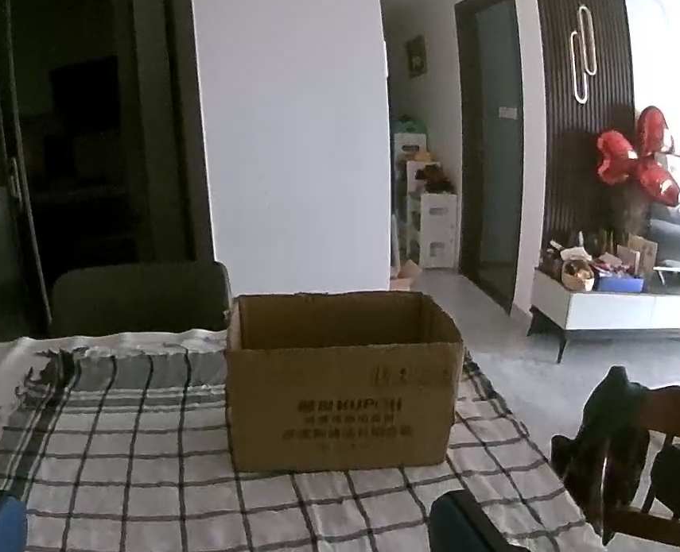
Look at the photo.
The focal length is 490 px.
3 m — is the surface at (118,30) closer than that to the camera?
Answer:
Yes.
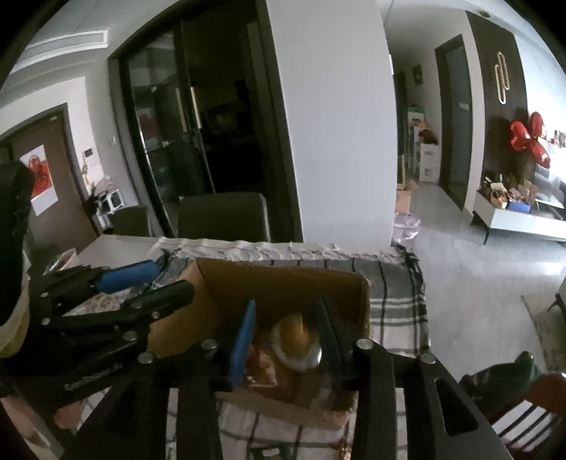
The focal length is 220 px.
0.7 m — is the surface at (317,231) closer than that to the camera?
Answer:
No.
